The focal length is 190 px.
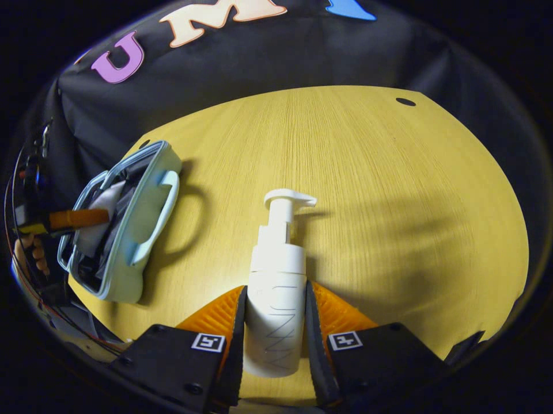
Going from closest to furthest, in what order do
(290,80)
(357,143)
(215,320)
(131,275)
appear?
(215,320) → (131,275) → (357,143) → (290,80)

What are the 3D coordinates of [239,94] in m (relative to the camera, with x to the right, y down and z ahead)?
(-0.125, -0.431, 0.507)

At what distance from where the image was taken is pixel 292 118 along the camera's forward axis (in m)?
0.319

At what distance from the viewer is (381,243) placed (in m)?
0.153

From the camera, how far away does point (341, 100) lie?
334 mm

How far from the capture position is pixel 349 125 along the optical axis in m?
0.270

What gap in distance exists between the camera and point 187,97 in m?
0.503

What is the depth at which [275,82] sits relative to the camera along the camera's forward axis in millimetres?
460

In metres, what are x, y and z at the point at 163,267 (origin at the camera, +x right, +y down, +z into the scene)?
(-0.143, 0.086, 0.192)

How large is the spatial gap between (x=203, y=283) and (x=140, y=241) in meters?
0.100

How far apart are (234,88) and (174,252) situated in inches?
23.27

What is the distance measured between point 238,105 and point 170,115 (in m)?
0.358

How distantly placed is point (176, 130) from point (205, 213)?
41.1 cm

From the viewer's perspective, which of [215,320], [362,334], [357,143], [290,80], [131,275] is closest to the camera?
[362,334]

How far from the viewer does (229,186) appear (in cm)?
24.4

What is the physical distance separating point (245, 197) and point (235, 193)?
18mm

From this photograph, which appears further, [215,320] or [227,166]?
[227,166]

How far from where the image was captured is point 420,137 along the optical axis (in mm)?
223

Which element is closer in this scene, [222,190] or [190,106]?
[222,190]

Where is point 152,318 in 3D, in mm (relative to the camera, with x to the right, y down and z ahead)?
(-156, 157, 151)

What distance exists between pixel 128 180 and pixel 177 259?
245 millimetres

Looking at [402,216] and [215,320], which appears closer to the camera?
[215,320]

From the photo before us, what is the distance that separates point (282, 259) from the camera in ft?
0.405
